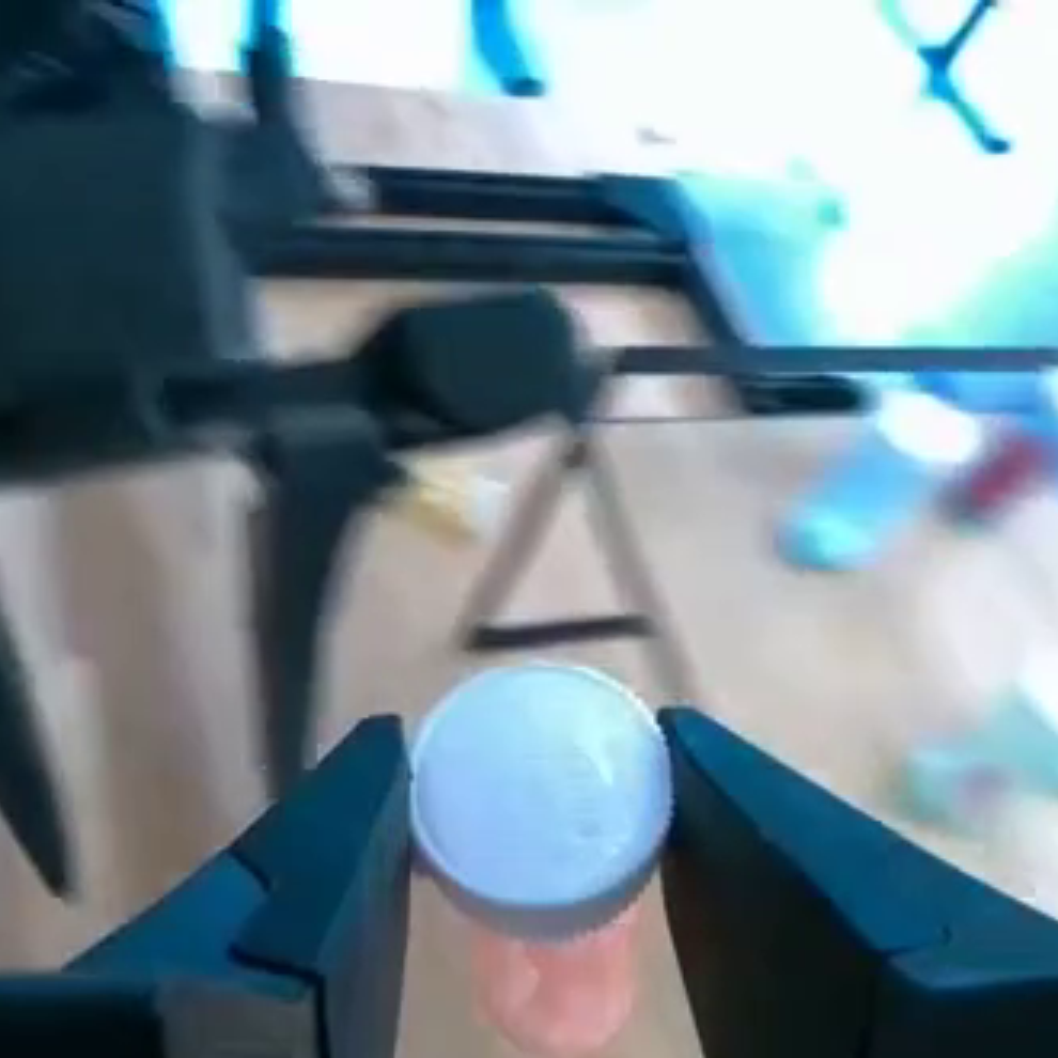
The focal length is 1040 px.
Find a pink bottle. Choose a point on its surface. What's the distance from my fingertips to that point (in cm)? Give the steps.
Where the fingertips would meet: pixel (539, 758), depth ~ 10.9 cm
Pink bottle: pixel (537, 748), depth ~ 9.4 cm
Ahead = object depth - fingertip depth = 9.4 - 10.9 = -1.5 cm
Right of the fingertips ~ -0.2 cm
Down from the fingertips ~ -0.3 cm
Total distance = sqrt(ahead**2 + right**2 + down**2) = sqrt((-1.5)**2 + (-0.2)**2 + (-0.3)**2) = 1.5 cm
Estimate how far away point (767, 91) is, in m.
2.61
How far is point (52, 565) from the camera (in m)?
0.43
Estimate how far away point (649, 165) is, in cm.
70.5
